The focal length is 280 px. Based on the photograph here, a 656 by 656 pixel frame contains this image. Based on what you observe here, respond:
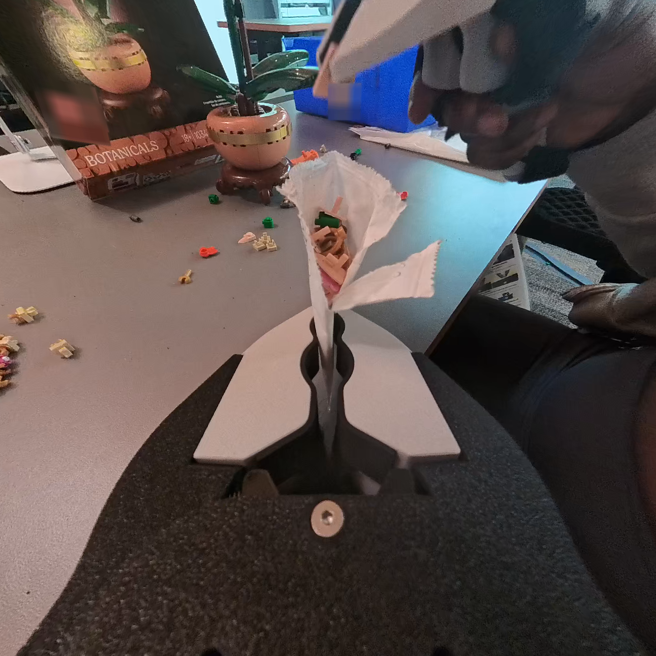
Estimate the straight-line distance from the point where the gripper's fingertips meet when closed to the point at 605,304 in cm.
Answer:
28.7

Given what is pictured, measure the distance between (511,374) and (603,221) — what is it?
6.08 inches

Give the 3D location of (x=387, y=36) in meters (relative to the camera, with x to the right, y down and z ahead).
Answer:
(0.020, -0.097, 0.092)

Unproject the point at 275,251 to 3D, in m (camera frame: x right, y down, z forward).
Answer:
(-0.045, -0.066, 0.238)

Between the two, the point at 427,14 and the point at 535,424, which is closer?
the point at 427,14

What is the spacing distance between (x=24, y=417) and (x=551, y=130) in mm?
334

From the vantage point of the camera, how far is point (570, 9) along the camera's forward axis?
0.101 metres

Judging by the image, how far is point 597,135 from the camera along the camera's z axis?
16.4cm

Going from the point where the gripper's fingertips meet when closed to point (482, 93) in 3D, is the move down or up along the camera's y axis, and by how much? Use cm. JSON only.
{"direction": "up", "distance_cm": 10.2}

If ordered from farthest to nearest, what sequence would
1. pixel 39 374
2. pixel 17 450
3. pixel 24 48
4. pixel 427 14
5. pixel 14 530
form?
pixel 24 48
pixel 39 374
pixel 17 450
pixel 14 530
pixel 427 14

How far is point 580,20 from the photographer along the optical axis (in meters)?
0.106

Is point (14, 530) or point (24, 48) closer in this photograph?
point (14, 530)

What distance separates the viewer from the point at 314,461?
12.8cm

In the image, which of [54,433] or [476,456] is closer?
[476,456]

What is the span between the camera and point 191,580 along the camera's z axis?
0.043 metres

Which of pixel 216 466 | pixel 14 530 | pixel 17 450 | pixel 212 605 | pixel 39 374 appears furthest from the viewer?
pixel 39 374

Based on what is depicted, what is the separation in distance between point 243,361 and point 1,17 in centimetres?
35.7

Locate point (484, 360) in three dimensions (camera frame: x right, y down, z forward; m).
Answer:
(0.175, 0.036, 0.307)

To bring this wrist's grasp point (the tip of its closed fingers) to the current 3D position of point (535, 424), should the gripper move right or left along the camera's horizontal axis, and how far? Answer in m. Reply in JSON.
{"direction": "right", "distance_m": 0.175}

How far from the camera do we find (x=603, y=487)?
0.562 feet

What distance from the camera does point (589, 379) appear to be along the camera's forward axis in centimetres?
22.5

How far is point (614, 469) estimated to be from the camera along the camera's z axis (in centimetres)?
17.1

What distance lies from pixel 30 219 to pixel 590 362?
0.547 metres

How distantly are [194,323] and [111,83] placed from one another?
26.3 centimetres

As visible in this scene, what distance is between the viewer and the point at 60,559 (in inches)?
4.10

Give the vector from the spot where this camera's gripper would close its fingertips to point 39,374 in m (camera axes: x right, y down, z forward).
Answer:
(-0.166, 0.036, 0.014)

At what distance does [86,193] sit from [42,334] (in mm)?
199
